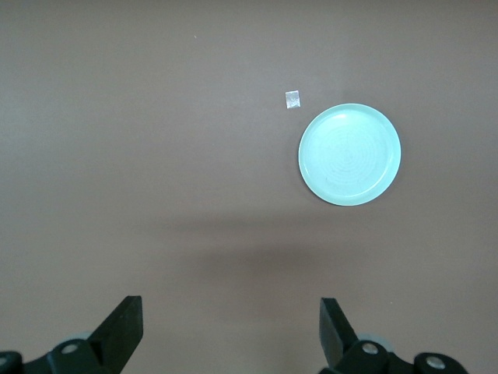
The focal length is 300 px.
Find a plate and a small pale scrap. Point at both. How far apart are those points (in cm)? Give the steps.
Plate: pixel (350, 147), depth ≈ 55.6 cm
Small pale scrap: pixel (292, 100), depth ≈ 55.1 cm
Gap across the image ≈ 13.6 cm
Depth gap = 55.6 - 55.1 = 0.5 cm
Straight-line distance = √(gap across the image² + depth gap²) = √(13.6² + 0.5²) = 13.6 cm
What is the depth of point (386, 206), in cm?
56.8
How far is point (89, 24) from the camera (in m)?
0.548
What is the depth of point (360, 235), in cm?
57.7
